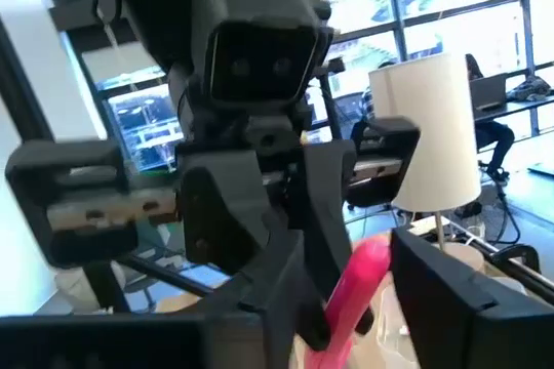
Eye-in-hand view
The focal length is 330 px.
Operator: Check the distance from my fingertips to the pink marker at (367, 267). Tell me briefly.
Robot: Distance from the fingertips to the pink marker: 12mm.
